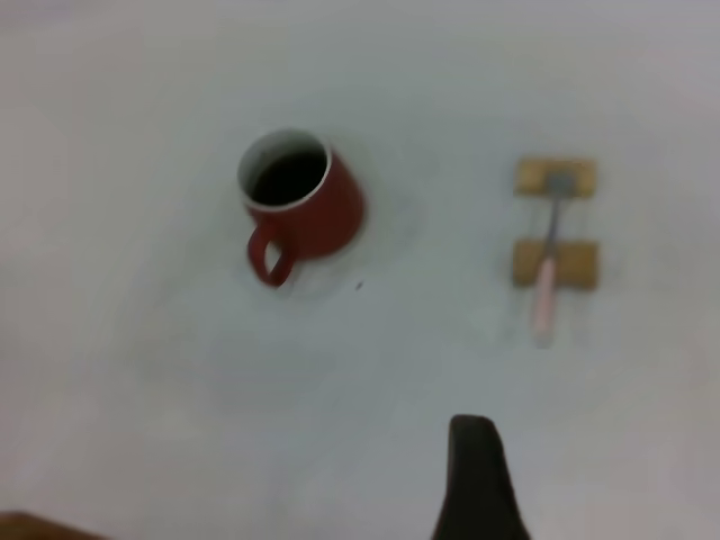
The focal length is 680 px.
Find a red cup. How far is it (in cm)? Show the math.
Position in the image: (306, 207)
Endpoints: (255, 142), (324, 257)
Apparent span = √((324 - 255)² + (257 - 142)²) = 134 px
Physical span ≈ 10.8 cm
Distance from the camera = focal length · physical span / apparent span = 680 · 10.8 / 134 = 54.8 cm
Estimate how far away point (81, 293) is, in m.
0.626
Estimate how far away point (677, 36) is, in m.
0.583
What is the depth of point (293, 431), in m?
0.521
